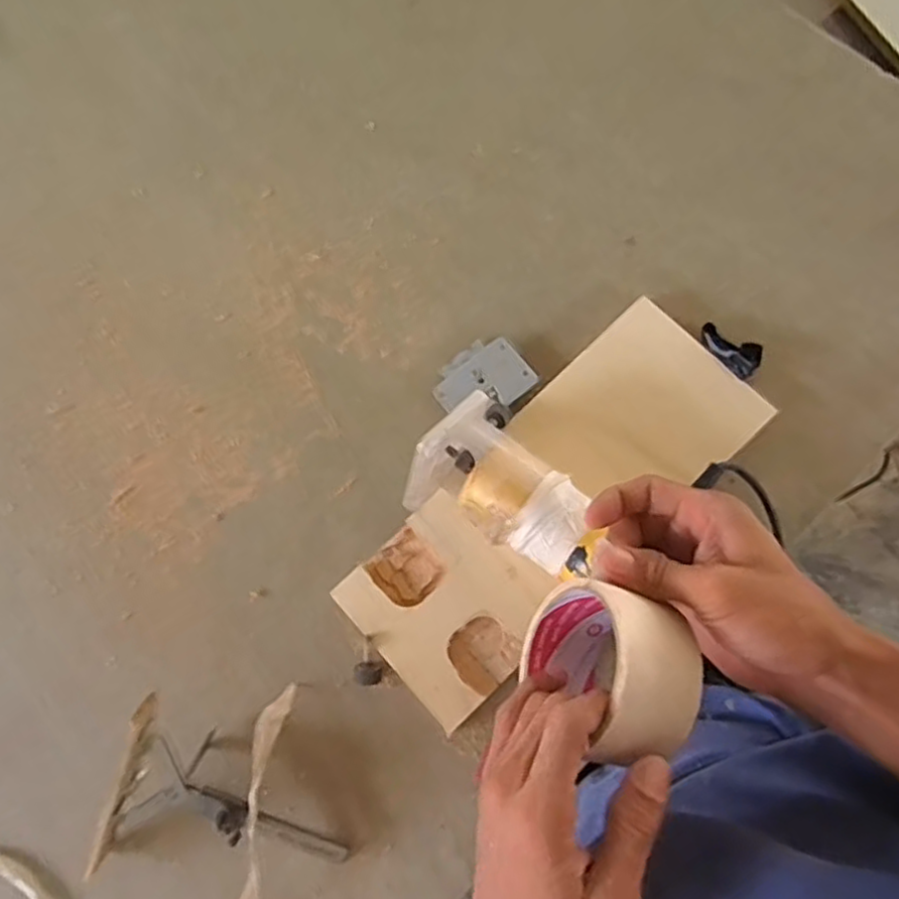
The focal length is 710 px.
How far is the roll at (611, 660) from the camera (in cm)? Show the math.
Endpoints: (600, 580), (600, 764)
Physical size: about 9.9 cm
Size in pixels = 764 - 580 = 184 px
Depth = focal length * physical size / size in pixels = 710 * 9.9 / 184 = 38.2 cm
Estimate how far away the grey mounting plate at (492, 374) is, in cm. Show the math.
Endpoints: (447, 413), (518, 351)
Physical size: about 8.5 cm
Size in pixels = sqrt((518 - 447)^2 + (413 - 351)^2) = 94 px
Depth = focal length * physical size / size in pixels = 710 * 8.5 / 94 = 64.2 cm
